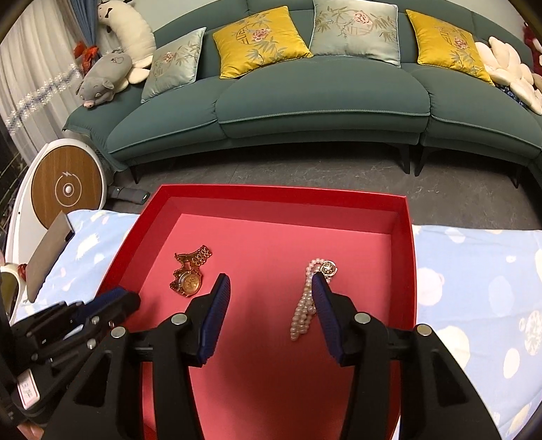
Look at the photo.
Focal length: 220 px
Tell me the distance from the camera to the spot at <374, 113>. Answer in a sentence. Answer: Along the camera's viewing axis, the spot at <374, 113> is 523 mm out.
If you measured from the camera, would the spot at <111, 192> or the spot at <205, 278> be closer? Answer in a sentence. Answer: Between the spot at <111, 192> and the spot at <205, 278>, the one that comes first in depth is the spot at <205, 278>.
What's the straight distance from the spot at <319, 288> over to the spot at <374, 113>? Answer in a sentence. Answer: A string stretched from the spot at <319, 288> to the spot at <374, 113> would measure 610 mm.
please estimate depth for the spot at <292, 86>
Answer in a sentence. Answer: The spot at <292, 86> has a depth from the camera of 576 mm.
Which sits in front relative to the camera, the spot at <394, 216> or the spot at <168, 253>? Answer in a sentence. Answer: In the comparison between the spot at <394, 216> and the spot at <168, 253>, the closer to the camera is the spot at <394, 216>.
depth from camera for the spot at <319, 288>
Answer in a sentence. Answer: In camera coordinates, the spot at <319, 288> has a depth of 104 mm.
